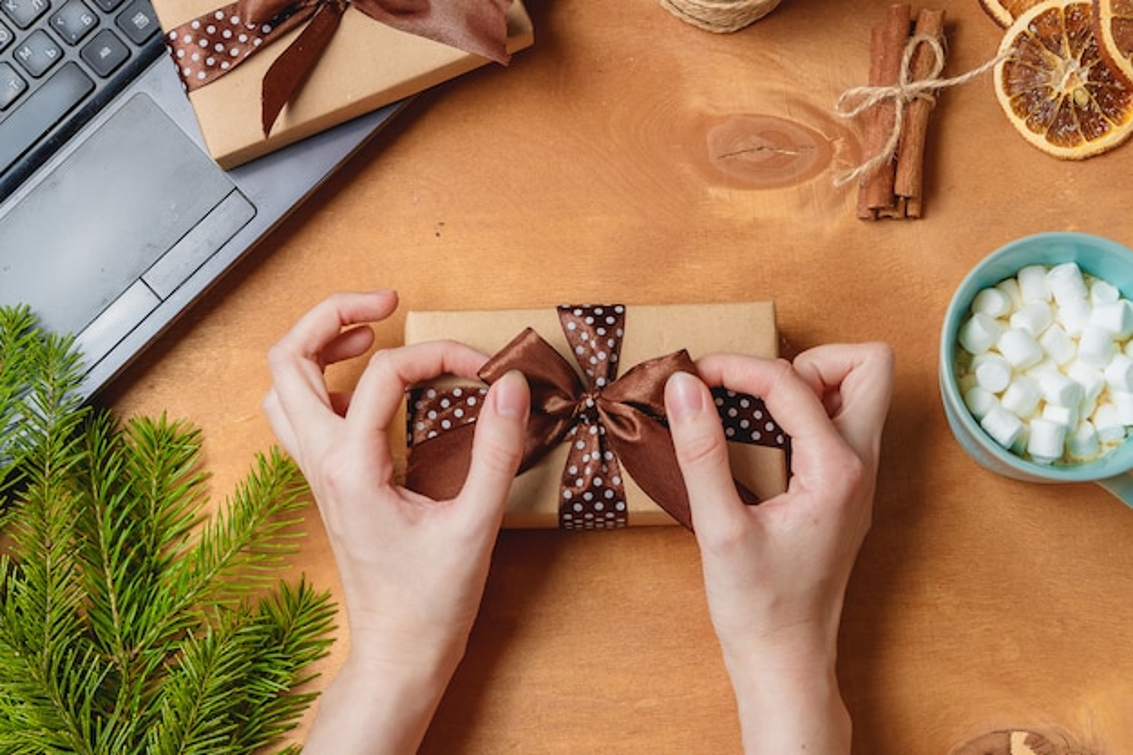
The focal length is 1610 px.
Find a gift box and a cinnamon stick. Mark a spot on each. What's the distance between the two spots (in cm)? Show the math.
Gift box: pixel (594, 408), depth ≈ 73.1 cm
Cinnamon stick: pixel (916, 116), depth ≈ 78.1 cm
Gap across the image ≈ 21.1 cm
Depth gap = 78.1 − 73.1 = 5.0 cm
Straight-line distance = √(gap across the image² + depth gap²) = √(21.1² + 5.0²) = 21.7 cm
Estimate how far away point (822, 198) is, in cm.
79.7
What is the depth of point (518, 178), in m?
0.801
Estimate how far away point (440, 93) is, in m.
0.804
